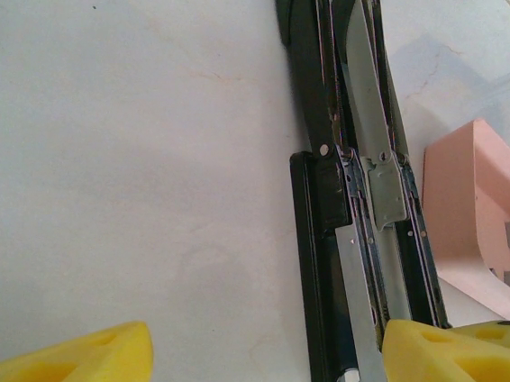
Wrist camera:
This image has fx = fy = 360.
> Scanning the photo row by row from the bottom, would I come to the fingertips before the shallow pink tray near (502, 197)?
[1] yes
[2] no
1
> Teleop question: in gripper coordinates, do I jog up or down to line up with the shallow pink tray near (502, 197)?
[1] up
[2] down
2
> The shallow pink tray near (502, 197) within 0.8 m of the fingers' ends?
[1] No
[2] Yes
2
